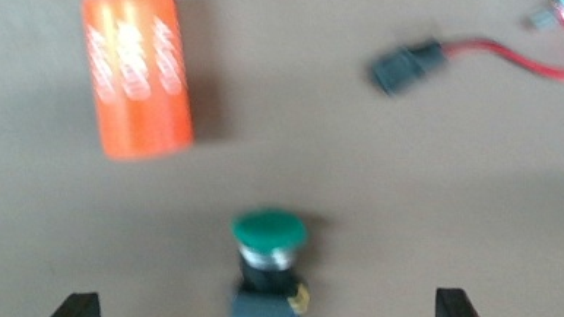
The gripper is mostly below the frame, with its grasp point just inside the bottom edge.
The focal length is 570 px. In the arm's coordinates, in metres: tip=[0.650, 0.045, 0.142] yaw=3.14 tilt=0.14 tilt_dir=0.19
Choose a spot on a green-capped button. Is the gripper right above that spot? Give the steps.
Green-capped button: at (262, 230)
Where the gripper would land: (326, 172)
Offset right in the image ≈ -0.032 m
Offset up in the image ≈ -0.026 m
Image right, in the arm's axes = (cos(yaw), sin(yaw)) = (cos(3.14), sin(3.14)) = (-1.000, 0.002)
Image up, in the arm's axes = (-sin(yaw), cos(yaw)) = (-0.002, -1.000)
Move = offset right × image right + offset up × image up = -0.032 × (-1.000, 0.002) + (-0.026) × (-0.002, -1.000) = (0.032, 0.026) m
Goal = tip + move = (0.650, 0.045) + (0.032, 0.026) = (0.682, 0.071) m
Length of the move = √(0.032² + 0.026²) = 0.041 m
Lined up (within 0.02 m)? 0.041 ≥ 0.02, so no
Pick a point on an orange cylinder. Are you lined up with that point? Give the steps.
Orange cylinder: at (132, 24)
Where the gripper would land: (326, 172)
Offset right in the image ≈ -0.090 m
Offset up in the image ≈ 0.082 m
Image right, in the arm's axes = (cos(yaw), sin(yaw)) = (cos(3.14), sin(3.14)) = (-1.000, 0.002)
Image up, in the arm's axes = (-sin(yaw), cos(yaw)) = (-0.002, -1.000)
Move = offset right × image right + offset up × image up = -0.090 × (-1.000, 0.002) + 0.082 × (-0.002, -1.000) = (0.090, -0.082) m
Goal = tip + move = (0.650, 0.045) + (0.090, -0.082) = (0.740, -0.037) m
Length of the move = √(0.090² + (-0.082)²) = 0.122 m
Lined up (within 0.02 m)? 0.122 ≥ 0.02, so no
